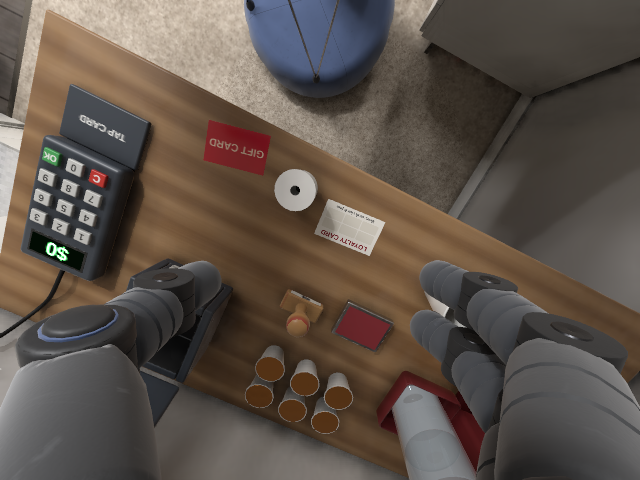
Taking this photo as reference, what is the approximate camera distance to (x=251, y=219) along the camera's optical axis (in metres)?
0.39

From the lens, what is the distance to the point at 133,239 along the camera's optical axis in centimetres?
40.1

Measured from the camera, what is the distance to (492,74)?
103.0cm

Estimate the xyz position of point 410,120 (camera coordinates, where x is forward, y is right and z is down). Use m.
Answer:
(1.173, 0.401, -0.529)

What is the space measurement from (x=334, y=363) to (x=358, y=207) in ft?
0.86

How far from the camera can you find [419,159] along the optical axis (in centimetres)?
121.2

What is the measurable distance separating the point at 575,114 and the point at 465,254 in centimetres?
82.9

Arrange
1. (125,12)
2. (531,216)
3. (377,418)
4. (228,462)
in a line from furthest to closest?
1. (125,12)
2. (531,216)
3. (377,418)
4. (228,462)

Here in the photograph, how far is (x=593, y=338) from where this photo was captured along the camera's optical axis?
0.08 metres

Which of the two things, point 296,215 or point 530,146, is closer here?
point 296,215

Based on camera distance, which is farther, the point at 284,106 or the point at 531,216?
the point at 284,106

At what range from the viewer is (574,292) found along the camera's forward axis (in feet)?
1.31

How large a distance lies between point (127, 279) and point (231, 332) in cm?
18.3

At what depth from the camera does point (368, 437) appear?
478 mm

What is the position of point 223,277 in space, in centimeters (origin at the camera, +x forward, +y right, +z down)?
(41.1, -15.0, 5.8)

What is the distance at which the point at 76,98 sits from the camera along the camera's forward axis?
34.8 centimetres

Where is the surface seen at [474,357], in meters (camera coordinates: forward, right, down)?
(0.114, 0.067, 0.051)

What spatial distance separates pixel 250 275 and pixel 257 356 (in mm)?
145

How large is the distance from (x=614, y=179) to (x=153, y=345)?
36.72 inches

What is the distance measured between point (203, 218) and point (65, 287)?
262 mm

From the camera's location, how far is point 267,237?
15.49 inches

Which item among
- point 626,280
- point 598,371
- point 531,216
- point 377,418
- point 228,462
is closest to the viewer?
point 598,371
